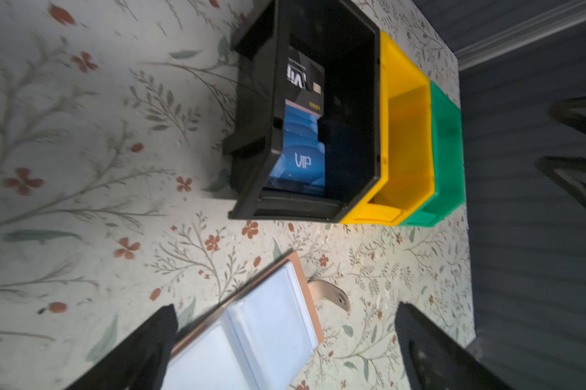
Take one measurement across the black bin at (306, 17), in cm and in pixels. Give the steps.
True size ~ 12.9 cm
Opposite edges: (237, 104), (379, 104)
Size in the image = 379 - 237 = 142 px
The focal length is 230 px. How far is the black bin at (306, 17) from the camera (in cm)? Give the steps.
Depth = focal length * true size / size in the image = 230 * 12.9 / 142 = 20.9 cm
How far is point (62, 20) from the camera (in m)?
0.139
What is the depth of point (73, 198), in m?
0.137
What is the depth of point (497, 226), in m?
0.591
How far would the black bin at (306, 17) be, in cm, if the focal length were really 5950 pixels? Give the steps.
Depth = focal length * true size / size in the image = 5950 * 12.9 / 142 = 540.5 cm
